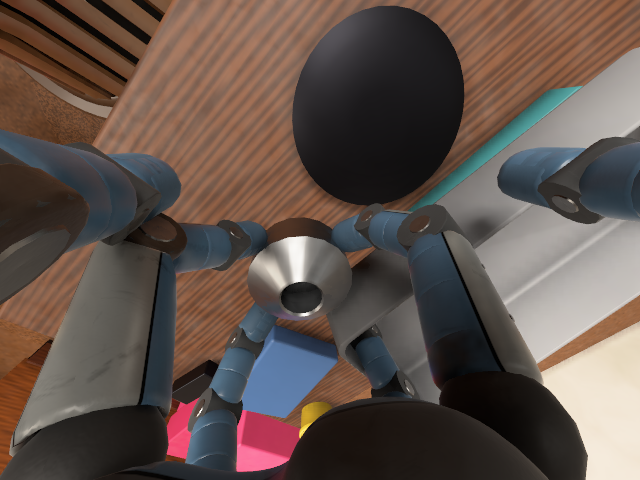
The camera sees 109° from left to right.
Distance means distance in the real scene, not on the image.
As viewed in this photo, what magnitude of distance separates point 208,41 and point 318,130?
0.18 meters

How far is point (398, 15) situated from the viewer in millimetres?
286

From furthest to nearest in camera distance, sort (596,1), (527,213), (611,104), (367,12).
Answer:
(596,1), (367,12), (527,213), (611,104)

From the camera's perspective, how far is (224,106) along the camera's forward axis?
0.33 metres

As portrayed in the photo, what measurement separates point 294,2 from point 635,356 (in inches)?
130.74

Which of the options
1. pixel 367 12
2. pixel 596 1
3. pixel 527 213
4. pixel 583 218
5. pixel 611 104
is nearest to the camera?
pixel 583 218

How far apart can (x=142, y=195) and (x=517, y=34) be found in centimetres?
50.4

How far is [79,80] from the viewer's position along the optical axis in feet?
1.94

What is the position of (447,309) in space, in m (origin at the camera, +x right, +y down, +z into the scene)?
(0.034, 0.018, 0.060)

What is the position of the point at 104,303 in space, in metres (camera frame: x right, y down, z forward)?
(-0.051, 0.015, 0.054)

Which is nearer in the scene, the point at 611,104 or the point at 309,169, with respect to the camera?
the point at 611,104

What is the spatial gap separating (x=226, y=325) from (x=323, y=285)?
0.48m

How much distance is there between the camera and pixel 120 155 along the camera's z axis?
0.07 m

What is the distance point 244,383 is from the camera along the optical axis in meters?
0.14

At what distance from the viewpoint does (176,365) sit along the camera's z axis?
1.891 ft

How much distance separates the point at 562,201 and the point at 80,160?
0.430 ft

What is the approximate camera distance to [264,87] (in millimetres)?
325

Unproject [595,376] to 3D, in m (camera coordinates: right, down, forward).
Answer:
(2.369, 1.174, 1.967)

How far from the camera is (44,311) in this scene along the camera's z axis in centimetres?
46.5

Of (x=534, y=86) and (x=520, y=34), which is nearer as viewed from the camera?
(x=520, y=34)

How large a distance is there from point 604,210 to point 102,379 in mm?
129

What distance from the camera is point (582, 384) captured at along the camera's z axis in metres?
1.99

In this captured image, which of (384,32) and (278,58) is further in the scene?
(278,58)
